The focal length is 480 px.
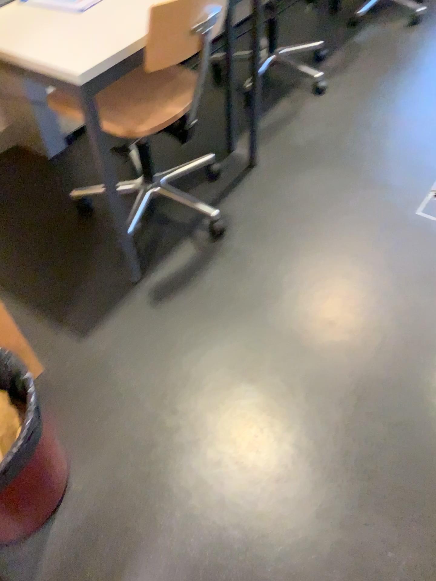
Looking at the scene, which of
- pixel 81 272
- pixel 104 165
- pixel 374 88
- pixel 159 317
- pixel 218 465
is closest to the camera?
pixel 218 465

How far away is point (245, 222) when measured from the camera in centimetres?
183

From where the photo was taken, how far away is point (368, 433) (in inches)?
49.9

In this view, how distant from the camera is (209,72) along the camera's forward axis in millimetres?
1970

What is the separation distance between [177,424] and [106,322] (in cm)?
43

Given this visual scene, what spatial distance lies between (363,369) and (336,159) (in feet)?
3.37

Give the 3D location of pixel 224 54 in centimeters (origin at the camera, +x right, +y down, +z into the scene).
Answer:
(3, -86, 179)

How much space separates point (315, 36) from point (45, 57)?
2.13m

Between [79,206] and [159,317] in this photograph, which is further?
[79,206]

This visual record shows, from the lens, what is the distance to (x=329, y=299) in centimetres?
156

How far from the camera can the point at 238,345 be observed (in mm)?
1467

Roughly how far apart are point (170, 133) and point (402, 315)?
4.06 feet

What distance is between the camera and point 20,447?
0.95 meters

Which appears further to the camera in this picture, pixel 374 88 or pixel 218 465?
pixel 374 88

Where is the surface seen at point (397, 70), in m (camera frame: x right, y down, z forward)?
(0.95, -1.13, 2.54)

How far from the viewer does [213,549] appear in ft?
3.64

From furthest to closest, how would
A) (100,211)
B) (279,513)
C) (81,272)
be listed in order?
(100,211)
(81,272)
(279,513)

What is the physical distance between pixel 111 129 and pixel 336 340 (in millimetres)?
918

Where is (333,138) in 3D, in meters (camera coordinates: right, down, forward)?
(0.52, -0.65, 2.15)

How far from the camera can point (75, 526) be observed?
1157 mm

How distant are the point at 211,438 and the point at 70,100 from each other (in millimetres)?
1449

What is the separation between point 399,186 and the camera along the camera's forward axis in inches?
75.4

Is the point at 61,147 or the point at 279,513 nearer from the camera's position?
the point at 279,513
